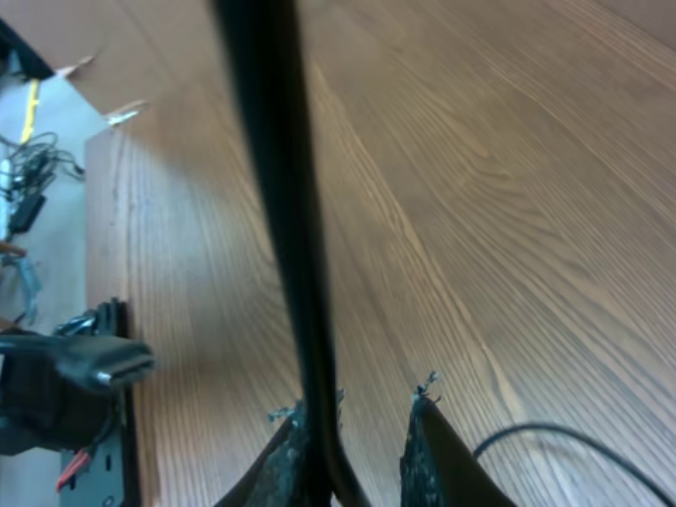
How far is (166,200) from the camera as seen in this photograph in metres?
0.689

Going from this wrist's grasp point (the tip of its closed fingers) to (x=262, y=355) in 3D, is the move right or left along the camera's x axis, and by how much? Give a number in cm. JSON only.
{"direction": "left", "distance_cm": 8.7}

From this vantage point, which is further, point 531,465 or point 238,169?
point 238,169

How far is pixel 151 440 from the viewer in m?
0.495

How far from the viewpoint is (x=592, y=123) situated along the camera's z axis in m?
0.496

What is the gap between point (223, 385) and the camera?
0.496 meters

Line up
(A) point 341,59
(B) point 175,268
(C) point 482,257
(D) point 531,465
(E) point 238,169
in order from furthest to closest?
(A) point 341,59
(E) point 238,169
(B) point 175,268
(C) point 482,257
(D) point 531,465

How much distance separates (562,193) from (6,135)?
337.8cm

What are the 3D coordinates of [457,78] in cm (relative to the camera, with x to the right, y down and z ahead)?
(16.3, -23.9, 61.0)

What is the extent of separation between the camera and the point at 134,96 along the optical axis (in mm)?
835

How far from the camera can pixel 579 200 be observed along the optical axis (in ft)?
1.490

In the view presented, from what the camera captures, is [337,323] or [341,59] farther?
[341,59]

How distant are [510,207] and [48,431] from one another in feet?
1.617

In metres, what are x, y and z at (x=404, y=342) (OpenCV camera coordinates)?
(0.066, 0.088, 0.446)

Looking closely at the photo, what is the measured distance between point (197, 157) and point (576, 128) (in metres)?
0.533

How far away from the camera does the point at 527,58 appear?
1.913ft

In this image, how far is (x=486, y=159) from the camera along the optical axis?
0.522 metres

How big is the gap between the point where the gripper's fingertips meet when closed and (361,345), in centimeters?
37.2

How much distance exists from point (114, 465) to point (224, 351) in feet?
0.478

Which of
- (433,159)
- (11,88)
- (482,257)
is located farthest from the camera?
(11,88)

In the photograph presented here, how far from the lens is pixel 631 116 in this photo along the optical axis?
0.483 metres

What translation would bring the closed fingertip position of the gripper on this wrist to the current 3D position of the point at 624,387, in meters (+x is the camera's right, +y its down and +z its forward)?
(0.229, 0.077, 0.262)

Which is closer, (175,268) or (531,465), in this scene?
(531,465)

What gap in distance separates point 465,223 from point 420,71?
27.5 centimetres

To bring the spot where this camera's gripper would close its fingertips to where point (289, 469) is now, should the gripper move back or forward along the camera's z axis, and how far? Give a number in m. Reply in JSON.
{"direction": "back", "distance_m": 0.032}

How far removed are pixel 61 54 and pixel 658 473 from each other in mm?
928

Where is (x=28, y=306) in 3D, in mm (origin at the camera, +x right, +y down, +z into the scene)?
(-1280, 219, 2005)
